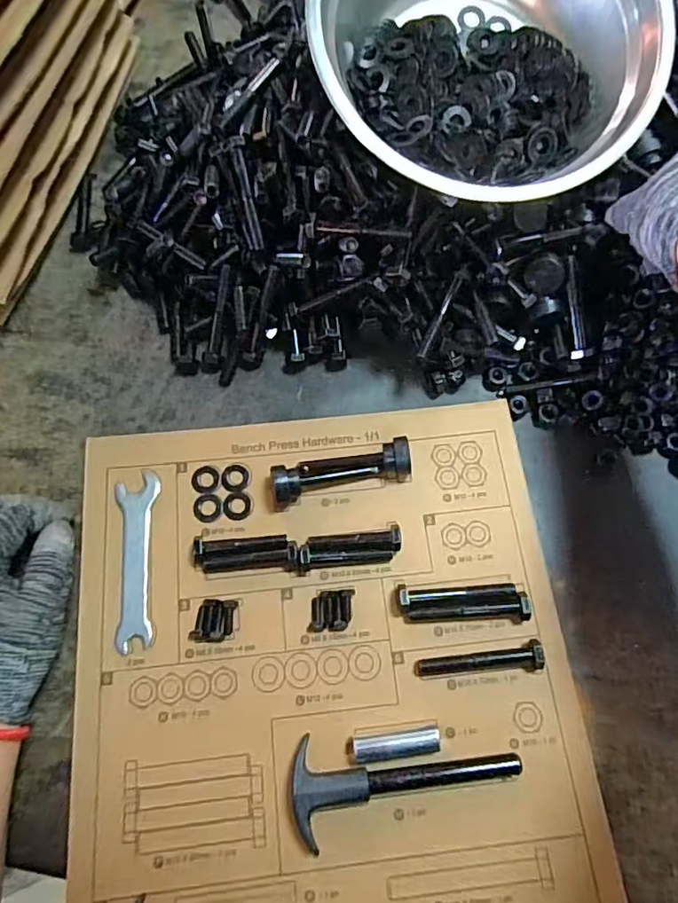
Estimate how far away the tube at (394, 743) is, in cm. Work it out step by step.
Opposite edges: (348, 752), (440, 738)
Real size across the line of sight ≈ 5.5 cm
Size in pixels = √((440 − 348)² + (752 − 738)²) = 93 px
Focal length ≈ 560 px
Distance from the camera = focal length × real size / size in pixels = 560 × 5.5 / 93 = 33.1 cm
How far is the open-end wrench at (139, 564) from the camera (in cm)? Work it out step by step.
Opposite edges: (146, 471), (146, 648)
Real size across the line of sight ≈ 11.5 cm
Size in pixels = 648 − 471 = 177 px
Distance from the camera = focal length × real size / size in pixels = 560 × 11.5 / 177 = 36.4 cm
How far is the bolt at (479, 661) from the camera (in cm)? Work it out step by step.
Opposite edges: (414, 665), (545, 657)
Real size across the line of sight ≈ 8.0 cm
Size in pixels = √((545 − 414)² + (665 − 657)²) = 131 px
Distance from the camera = focal length × real size / size in pixels = 560 × 8.0 / 131 = 34.2 cm
